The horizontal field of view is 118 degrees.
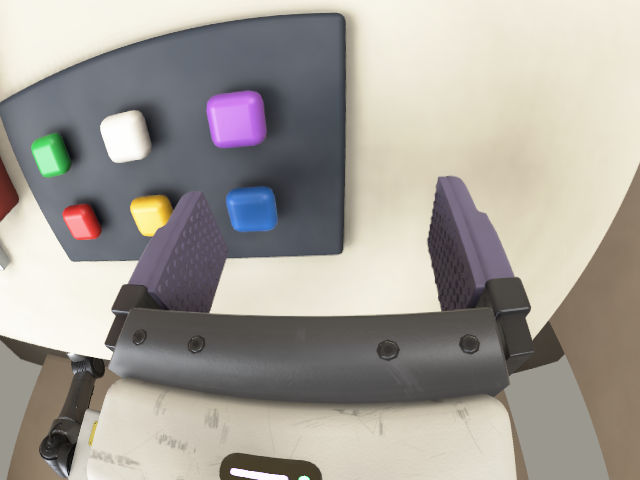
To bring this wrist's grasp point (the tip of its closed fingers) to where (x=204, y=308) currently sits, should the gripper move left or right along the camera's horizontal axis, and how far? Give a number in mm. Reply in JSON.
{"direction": "left", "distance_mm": 48}

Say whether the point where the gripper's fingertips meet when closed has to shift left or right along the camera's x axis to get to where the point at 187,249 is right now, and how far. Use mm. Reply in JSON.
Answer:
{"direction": "left", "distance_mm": 50}

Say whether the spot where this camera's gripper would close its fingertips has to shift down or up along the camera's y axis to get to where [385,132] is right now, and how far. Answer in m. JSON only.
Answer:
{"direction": "up", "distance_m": 0.046}

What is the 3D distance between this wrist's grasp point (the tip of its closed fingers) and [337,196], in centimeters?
3.9

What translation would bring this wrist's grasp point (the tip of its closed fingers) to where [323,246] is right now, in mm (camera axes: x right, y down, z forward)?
(2, 14, 59)

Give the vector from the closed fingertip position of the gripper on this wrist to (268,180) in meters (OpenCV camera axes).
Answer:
(-0.027, -0.021, 0.028)

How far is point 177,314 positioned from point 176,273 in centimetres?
3.3

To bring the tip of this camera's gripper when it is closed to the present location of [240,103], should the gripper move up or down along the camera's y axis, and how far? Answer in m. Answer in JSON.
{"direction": "up", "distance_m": 0.047}

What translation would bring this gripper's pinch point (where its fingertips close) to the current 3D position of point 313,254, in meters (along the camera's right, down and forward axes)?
(-0.004, 0.019, 0.063)

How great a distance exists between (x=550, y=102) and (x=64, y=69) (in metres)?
0.273

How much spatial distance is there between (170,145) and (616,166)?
1.010 feet

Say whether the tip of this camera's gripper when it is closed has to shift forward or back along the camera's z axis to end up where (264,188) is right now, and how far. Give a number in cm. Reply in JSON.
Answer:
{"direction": "forward", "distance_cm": 2.2}

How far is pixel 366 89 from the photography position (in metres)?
0.138

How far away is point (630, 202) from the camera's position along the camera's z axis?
0.809 meters

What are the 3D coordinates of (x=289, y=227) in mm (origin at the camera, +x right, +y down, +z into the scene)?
(-18, -7, 180)

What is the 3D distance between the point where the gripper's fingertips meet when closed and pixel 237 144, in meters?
0.049

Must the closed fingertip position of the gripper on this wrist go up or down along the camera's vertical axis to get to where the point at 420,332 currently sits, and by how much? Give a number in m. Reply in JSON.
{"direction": "down", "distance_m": 0.030}

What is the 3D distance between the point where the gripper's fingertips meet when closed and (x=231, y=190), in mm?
53

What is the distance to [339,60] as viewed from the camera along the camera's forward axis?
120 mm

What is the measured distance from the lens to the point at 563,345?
123.1 centimetres
